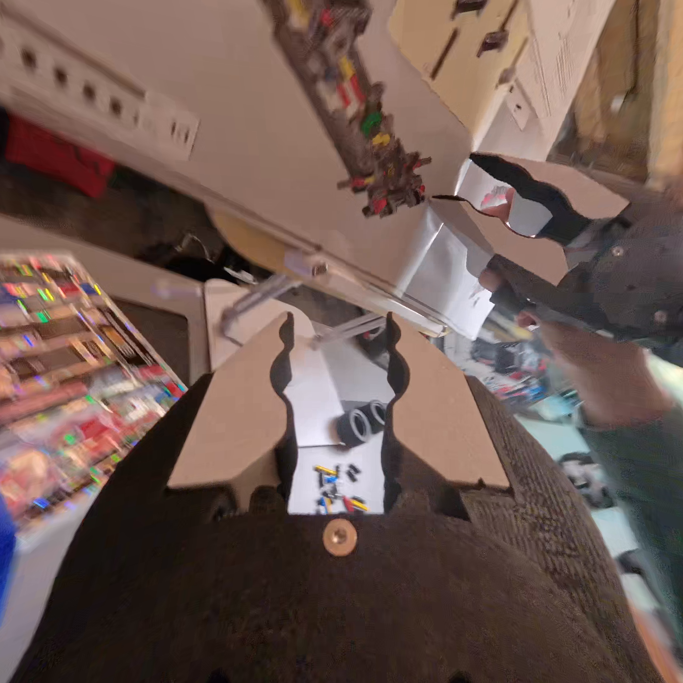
Quick one: depth of point (217, 528) (centimetres)?
Answer:
5.1
Does point (430, 400) lie farther from the camera than point (131, 101)? Yes or no?
Answer:
no
Assess if point (653, 525) is at a larger distance from the camera than point (129, 51). Yes or no?
Answer:
yes
What distance is point (510, 516) from the camera at (centimetres)?
Answer:
5.7
